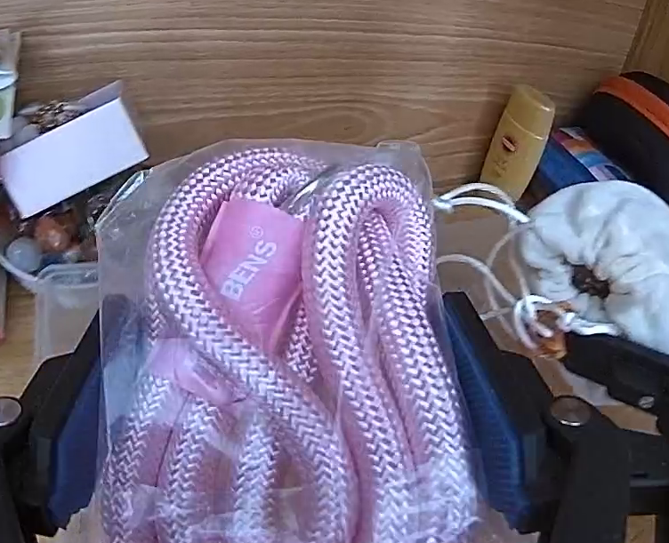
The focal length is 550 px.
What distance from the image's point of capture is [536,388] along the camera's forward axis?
0.290ft

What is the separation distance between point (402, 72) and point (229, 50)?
12.5cm

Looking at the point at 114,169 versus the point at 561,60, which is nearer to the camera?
the point at 114,169

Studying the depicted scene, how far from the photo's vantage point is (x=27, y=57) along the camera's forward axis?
247 mm

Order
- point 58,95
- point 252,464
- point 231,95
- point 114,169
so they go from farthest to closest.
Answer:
point 231,95, point 58,95, point 114,169, point 252,464

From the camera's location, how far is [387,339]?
10.3 centimetres

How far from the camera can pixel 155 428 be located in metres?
0.092

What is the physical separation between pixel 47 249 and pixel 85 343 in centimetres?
17.2

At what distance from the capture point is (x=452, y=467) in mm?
90

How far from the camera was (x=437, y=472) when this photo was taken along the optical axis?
90 millimetres

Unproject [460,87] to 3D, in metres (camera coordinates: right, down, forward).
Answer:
(0.096, -0.134, 0.385)

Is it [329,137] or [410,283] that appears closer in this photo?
[410,283]

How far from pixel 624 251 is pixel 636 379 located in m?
0.040

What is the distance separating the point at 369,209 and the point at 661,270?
10.1 centimetres

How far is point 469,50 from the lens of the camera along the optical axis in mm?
363

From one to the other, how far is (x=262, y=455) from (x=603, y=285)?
0.398 feet

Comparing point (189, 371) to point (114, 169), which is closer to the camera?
point (189, 371)

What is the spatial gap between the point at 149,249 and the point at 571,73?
430 millimetres

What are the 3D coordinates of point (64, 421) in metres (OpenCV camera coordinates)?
(-0.041, 0.025, 0.077)

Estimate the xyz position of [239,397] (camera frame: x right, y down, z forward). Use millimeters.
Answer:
(-17, 23, 97)

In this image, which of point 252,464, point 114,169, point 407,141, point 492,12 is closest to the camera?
point 252,464

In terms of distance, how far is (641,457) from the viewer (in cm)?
7.5

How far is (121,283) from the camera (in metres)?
0.102
